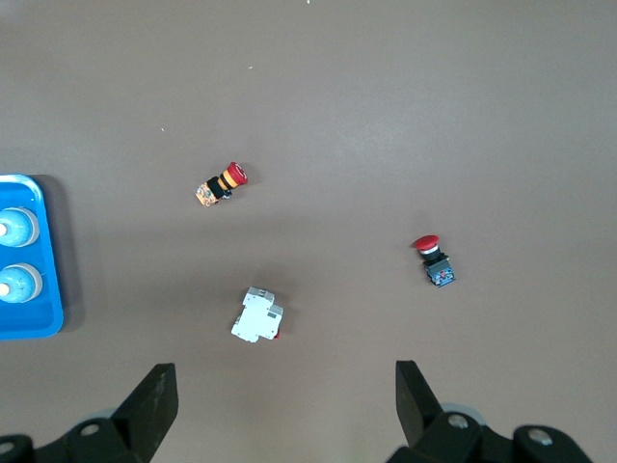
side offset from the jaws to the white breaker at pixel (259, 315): left 66 millimeters
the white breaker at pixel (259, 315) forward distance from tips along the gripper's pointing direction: 416 millimeters
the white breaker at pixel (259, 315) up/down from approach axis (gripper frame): down 120 millimeters
